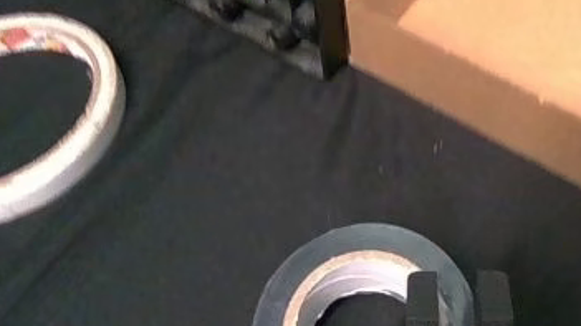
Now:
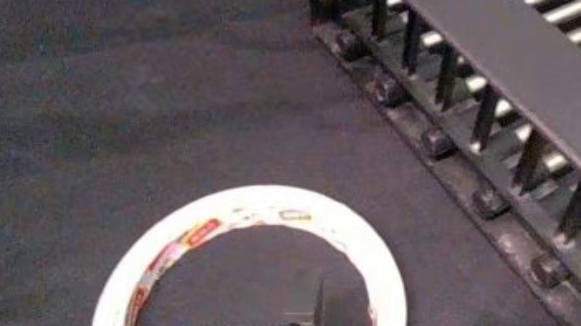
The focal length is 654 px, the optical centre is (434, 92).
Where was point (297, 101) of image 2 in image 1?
out of view
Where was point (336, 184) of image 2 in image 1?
[50, 10]
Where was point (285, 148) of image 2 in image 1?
out of view
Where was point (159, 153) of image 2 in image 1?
out of view
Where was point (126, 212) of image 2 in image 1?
out of view
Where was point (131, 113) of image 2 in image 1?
out of view
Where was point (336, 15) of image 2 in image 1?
out of view
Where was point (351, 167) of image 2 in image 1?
out of view
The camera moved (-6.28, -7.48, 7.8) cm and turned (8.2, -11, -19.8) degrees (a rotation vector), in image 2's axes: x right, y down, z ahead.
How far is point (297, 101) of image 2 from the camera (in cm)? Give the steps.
In image 1: out of view, so can't triangulate
Depth by eye ≈ 27.3 cm
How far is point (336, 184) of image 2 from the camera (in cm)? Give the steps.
In image 1: (50, 10)
Lens distortion: small
Without the rotation = (50, 10) rotated by (-8.2, 11, 19.8) degrees = (236, 13)
Disparity in y = 13 − 184 = -171 px
Pixels from centre = 13 − 92 = -79 px
Depth = (focal length × move down − pixels from centre × move ahead) ÷ disparity = (654 × (-7.48) − (-79) × 7.8) ÷ (-171) = (-4891.92 − (-616.2)) ÷ (-171) = -4275.72 ÷ (-171) = 25.0 cm
